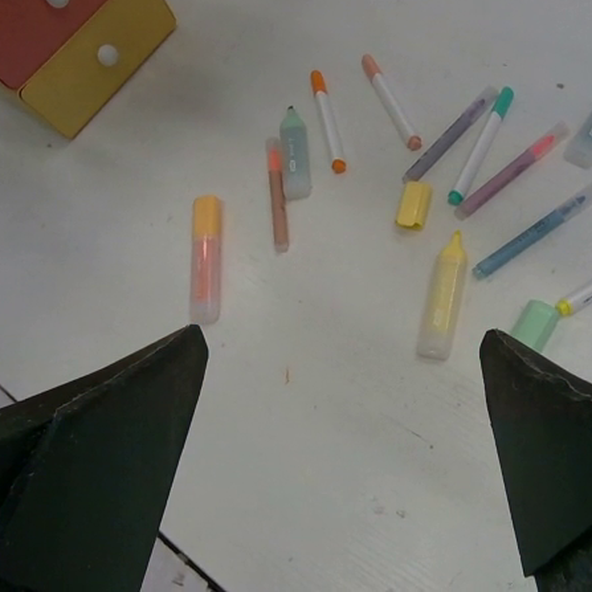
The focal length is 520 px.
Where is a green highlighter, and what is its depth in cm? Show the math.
Location: (537, 323)
Edge pixels: (521, 315), (551, 332)
Apparent size = √((551 − 521)² + (332 − 315)²) = 34 px
Real size ≈ 2.4 cm
Distance = focal length × real size / apparent size = 520 × 2.4 / 34 = 36.7 cm
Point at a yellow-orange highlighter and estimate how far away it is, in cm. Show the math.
Location: (207, 253)
Edge pixels: (204, 324), (208, 195)
Apparent size = √((208 − 204)² + (324 − 195)²) = 129 px
Real size ≈ 11.8 cm
Distance = focal length × real size / apparent size = 520 × 11.8 / 129 = 47.6 cm
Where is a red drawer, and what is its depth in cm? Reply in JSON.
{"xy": [9, 29], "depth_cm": 46.1}
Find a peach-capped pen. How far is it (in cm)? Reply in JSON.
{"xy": [378, 78], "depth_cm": 49.7}
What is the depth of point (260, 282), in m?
0.441
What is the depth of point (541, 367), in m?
0.111
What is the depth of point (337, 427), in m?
0.380
